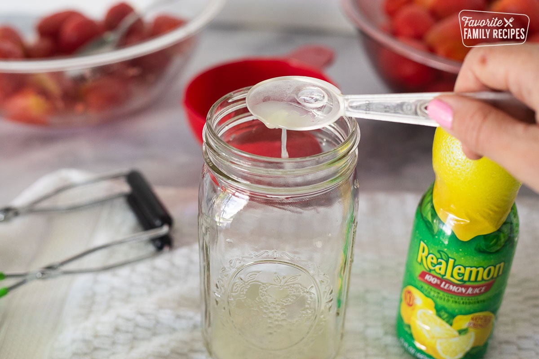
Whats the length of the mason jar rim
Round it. 8cm
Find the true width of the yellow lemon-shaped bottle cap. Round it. 4cm
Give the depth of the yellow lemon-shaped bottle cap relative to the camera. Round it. 44cm
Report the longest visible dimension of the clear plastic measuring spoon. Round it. 15cm
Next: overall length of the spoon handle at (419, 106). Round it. 9cm
